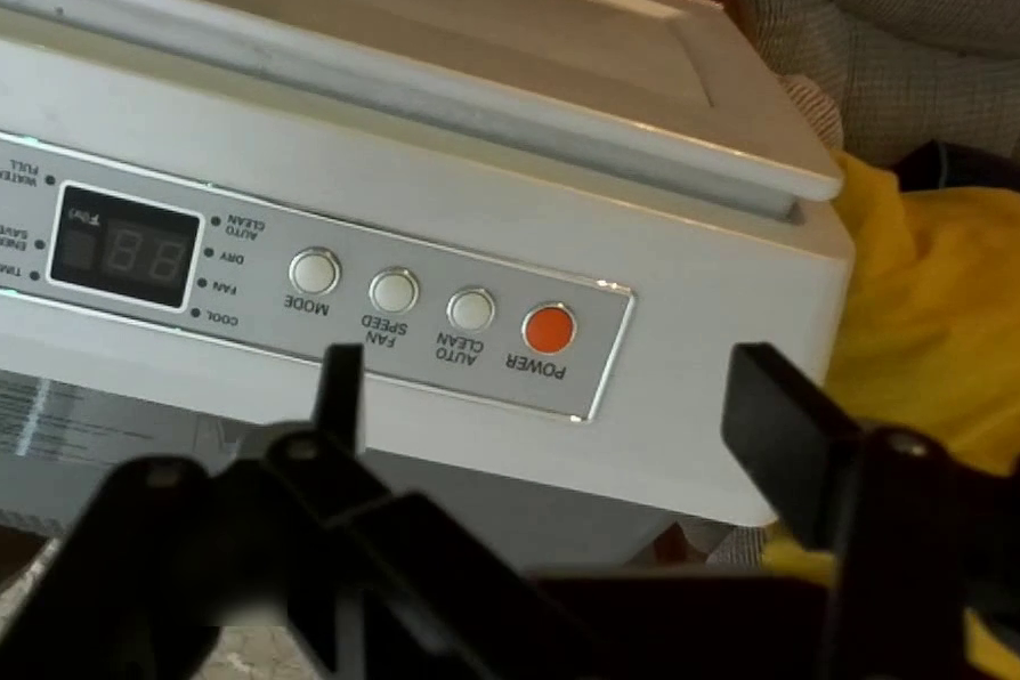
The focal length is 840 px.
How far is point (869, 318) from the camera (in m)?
0.409
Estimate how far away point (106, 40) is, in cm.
23.9
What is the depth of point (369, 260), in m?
0.258
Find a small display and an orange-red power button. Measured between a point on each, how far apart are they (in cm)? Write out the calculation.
Small display: pixel (124, 239), depth: about 25.2 cm
Orange-red power button: pixel (551, 318), depth: about 26.8 cm
Offset in the image plane: about 13.4 cm
Depth offset = 26.8 - 25.2 = 1.6 cm
Total distance = sqrt(offset in the image plane^2 + depth offset^2) = sqrt(13.4^2 + 1.6^2) = 13.5 cm
